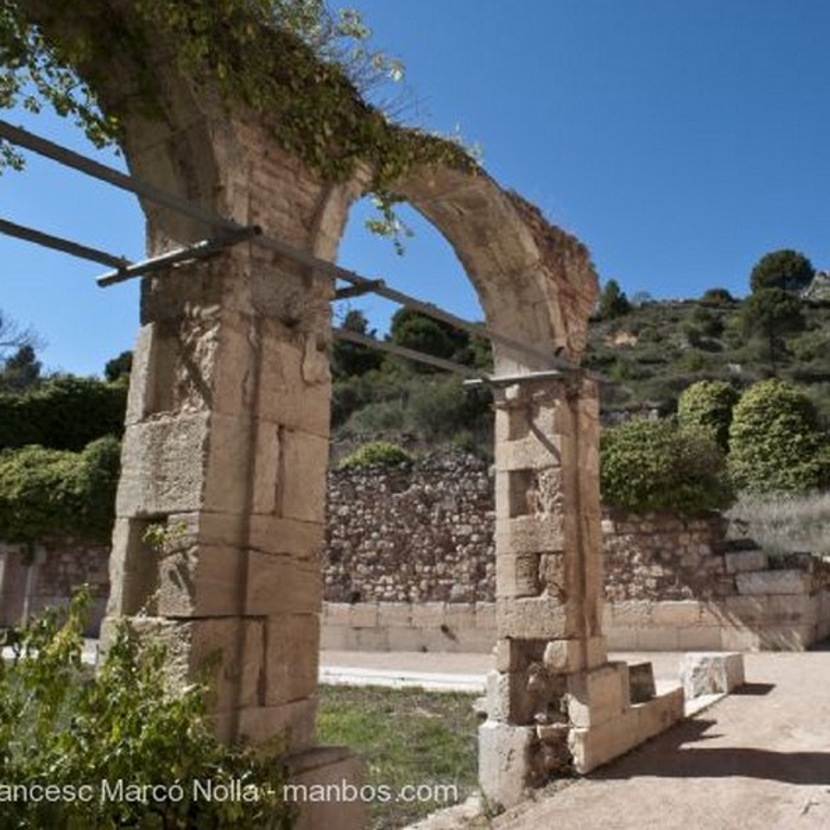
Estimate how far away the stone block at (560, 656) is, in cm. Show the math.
Opposite edges: (542, 656), (583, 656)
True span ≈ 31.7 cm
Span in pixels = 583 − 542 = 41 px
Focal length ≈ 840 px
Distance = focal length × true span ÷ span in pixels = 840 × 31.7 ÷ 41 = 649.5 cm
